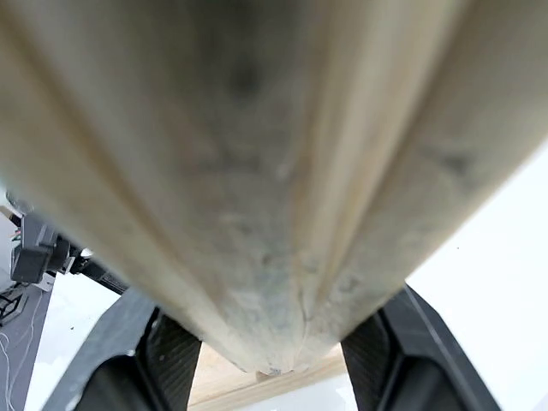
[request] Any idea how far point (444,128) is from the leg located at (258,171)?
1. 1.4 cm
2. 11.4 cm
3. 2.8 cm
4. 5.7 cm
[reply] 3
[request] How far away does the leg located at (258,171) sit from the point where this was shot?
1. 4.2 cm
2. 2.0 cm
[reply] 1
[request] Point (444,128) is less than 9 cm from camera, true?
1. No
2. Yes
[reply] 2
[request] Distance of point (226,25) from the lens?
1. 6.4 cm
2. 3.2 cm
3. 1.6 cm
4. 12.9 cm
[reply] 2
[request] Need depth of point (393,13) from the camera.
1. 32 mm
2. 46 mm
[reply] 1
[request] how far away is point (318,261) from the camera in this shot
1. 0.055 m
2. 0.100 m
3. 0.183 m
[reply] 1
